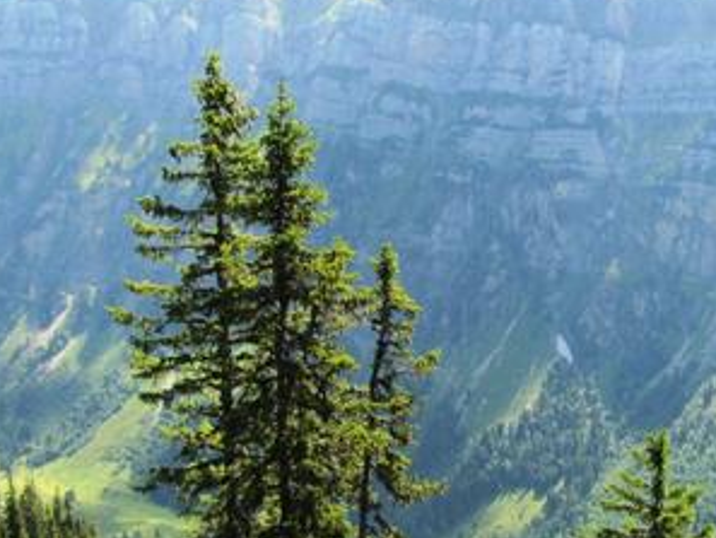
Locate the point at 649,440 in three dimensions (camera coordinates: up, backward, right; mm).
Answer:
(-5089, -28739, 8701)

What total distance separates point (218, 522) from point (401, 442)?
4962 millimetres

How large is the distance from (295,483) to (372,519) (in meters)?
4.30

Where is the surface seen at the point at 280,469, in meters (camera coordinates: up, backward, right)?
(-4.72, -23.51, -1.79)

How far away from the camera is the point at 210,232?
2512 cm

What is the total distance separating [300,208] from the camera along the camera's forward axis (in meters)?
23.8

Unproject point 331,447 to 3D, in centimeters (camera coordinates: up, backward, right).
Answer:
(-425, -2370, -62)

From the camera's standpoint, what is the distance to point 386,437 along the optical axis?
79.4 feet

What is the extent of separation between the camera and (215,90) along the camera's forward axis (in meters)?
24.7

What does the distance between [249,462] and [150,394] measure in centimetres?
278

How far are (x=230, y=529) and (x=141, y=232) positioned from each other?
7.48 m

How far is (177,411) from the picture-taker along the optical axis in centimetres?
2475

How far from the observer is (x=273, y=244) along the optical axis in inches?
910

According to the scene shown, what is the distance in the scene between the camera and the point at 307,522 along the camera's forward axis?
2370 centimetres

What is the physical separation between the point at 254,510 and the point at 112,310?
5.84 meters

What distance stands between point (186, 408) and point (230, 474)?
188 centimetres

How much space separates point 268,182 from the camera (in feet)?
78.5

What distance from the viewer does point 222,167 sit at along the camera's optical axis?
24519mm
